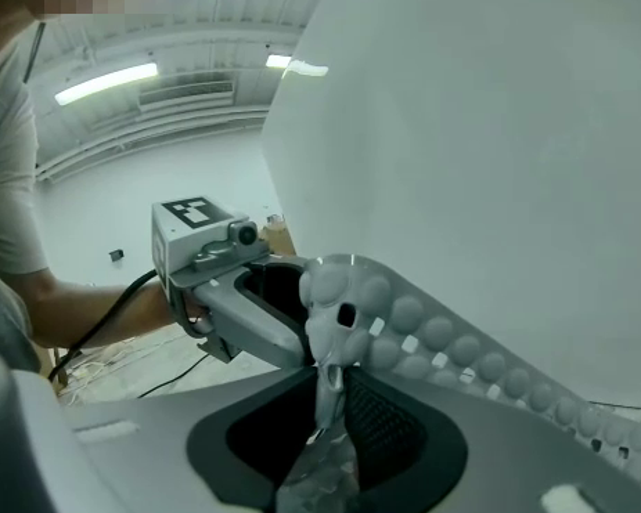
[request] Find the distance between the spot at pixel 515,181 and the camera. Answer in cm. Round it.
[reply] 13 centimetres.
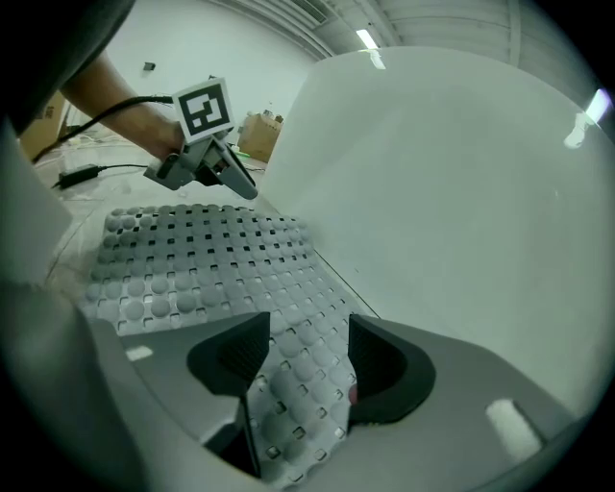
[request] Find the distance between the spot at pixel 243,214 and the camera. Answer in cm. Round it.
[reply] 25 centimetres.
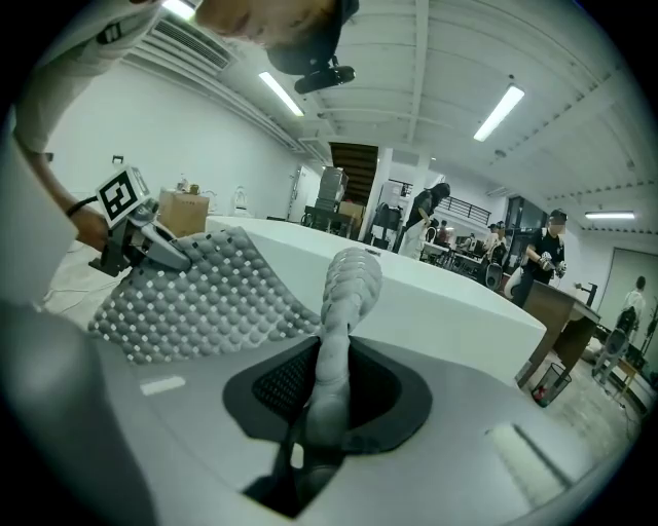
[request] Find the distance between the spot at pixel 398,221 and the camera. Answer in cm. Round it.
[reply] 340 centimetres.
